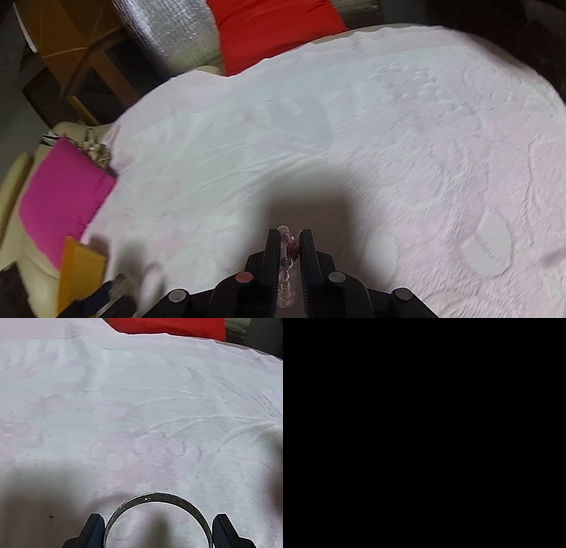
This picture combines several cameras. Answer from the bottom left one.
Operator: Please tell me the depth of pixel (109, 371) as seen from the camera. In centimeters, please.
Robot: It's about 34 cm away.
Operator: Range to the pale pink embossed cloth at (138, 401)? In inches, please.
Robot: The pale pink embossed cloth at (138, 401) sits about 11 in away.
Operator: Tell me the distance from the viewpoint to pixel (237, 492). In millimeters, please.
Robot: Its depth is about 183 mm.
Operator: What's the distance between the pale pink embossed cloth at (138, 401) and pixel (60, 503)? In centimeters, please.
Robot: It comes to 16 cm.
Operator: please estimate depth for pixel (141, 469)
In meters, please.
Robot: It's roughly 0.20 m from the lens.
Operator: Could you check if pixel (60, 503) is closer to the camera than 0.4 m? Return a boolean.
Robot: true
